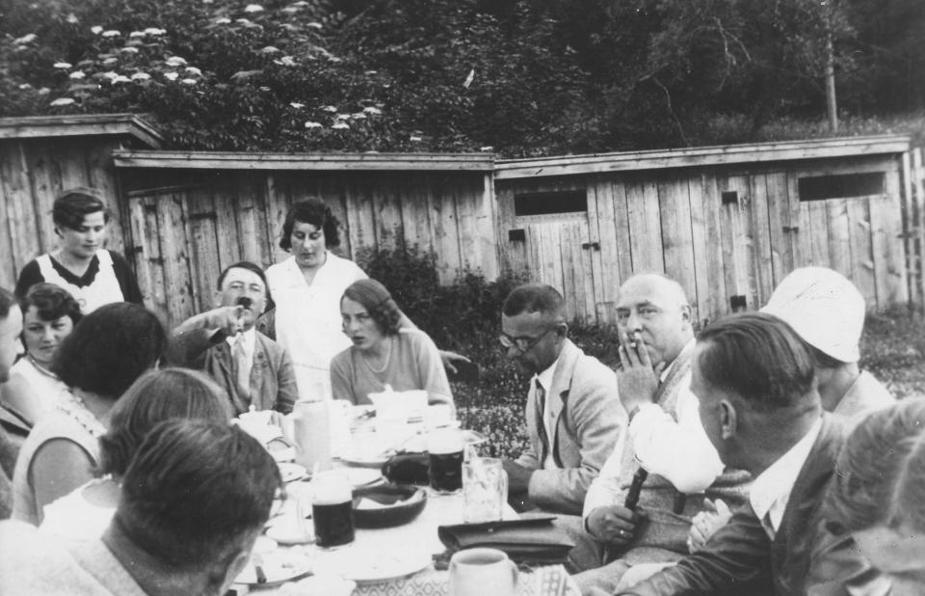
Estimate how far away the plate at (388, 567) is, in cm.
226.4
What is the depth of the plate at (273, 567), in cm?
227.1
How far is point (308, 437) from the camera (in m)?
3.38
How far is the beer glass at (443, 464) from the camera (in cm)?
298.8
